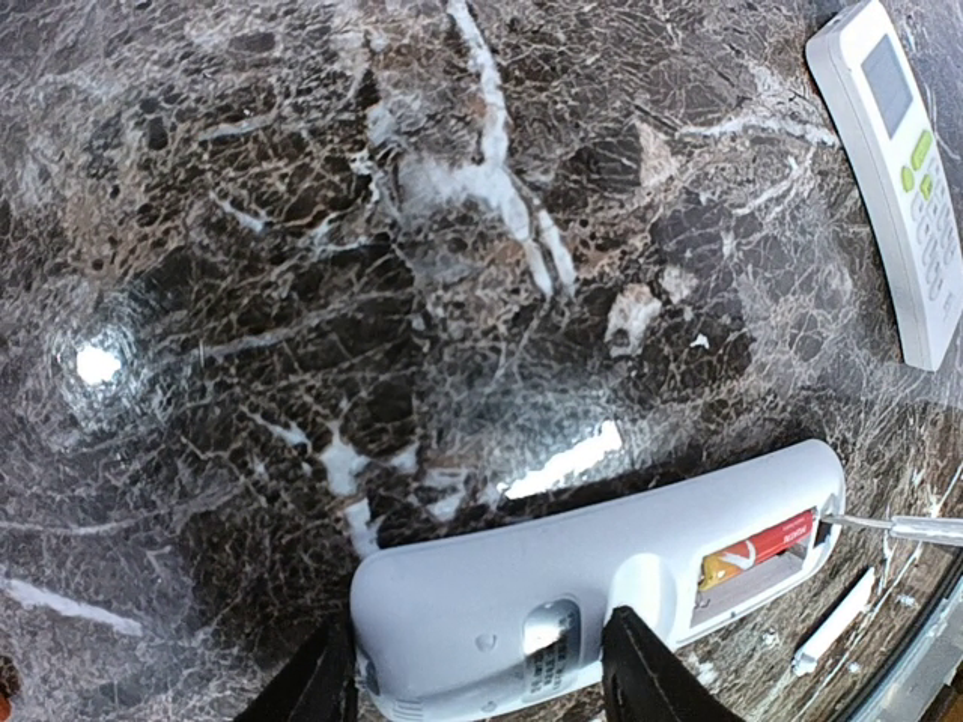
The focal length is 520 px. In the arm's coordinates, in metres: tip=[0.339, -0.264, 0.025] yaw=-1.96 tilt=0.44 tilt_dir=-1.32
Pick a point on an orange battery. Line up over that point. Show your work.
Orange battery: pixel (724, 564)
Spot straight below the gripper: (481, 636)
Gap right in the image ≈ 0.058 m
Gap up in the image ≈ 0.003 m
Image right, in the arm's axes = (cos(yaw), sin(yaw)) = (cos(-1.96), sin(-1.96)) = (-0.379, -0.925)
Image up, in the arm's axes = (-sin(yaw), cos(yaw)) = (0.925, -0.379)
Move = gap right × image right + gap up × image up = 0.058 × (-0.379, -0.925) + 0.003 × (0.925, -0.379) = (-0.019, -0.055) m
Target = tip + move = (0.339, -0.264) + (-0.019, -0.055) = (0.320, -0.319) m
Length of the move = √((-0.019)² + (-0.055)²) = 0.058 m
Lined up already (within 0.02 m)? 0.058 ≥ 0.02, so no
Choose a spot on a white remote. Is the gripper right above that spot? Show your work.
White remote: pixel (858, 60)
Spot straight below the gripper: (481, 636)
Gap right in the image ≈ 0.123 m
Gap up in the image ≈ 0.138 m
Image right, in the arm's axes = (cos(yaw), sin(yaw)) = (cos(-1.96), sin(-1.96)) = (-0.379, -0.925)
Image up, in the arm's axes = (-sin(yaw), cos(yaw)) = (0.925, -0.379)
Move = gap right × image right + gap up × image up = 0.123 × (-0.379, -0.925) + 0.138 × (0.925, -0.379) = (0.081, -0.166) m
Target = tip + move = (0.339, -0.264) + (0.081, -0.166) = (0.420, -0.430) m
Length of the move = √(0.081² + (-0.166)²) = 0.185 m
Lined up (within 0.02 m)? 0.185 ≥ 0.02, so no
